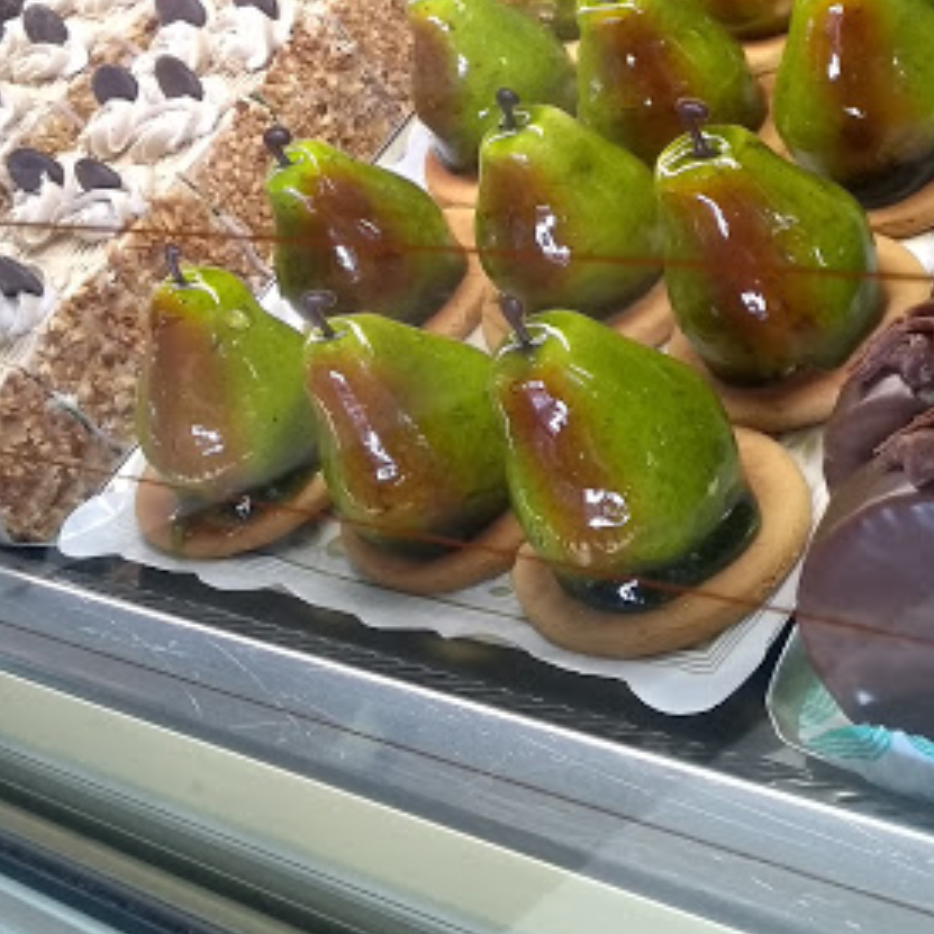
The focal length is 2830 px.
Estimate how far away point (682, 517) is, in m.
0.621
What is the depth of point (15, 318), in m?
0.845
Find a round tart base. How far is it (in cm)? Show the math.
Pixel: (692, 601)
Opposite edges: (551, 642), (810, 507)
Apparent span = √((810 - 551)² + (642 - 507)²) = 292 px
Real span ≈ 6.5 cm
Depth = focal length · real span / apparent span = 2830 · 6.5 / 292 = 63.0 cm
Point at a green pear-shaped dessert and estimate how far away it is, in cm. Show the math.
Pixel: (406, 436)
Opposite edges: (325, 298), (470, 581)
Apparent span = √((470 - 325)² + (581 - 298)²) = 318 px
Real span ≈ 7.5 cm
Depth = focal length · real span / apparent span = 2830 · 7.5 / 318 = 66.7 cm
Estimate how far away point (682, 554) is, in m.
0.627
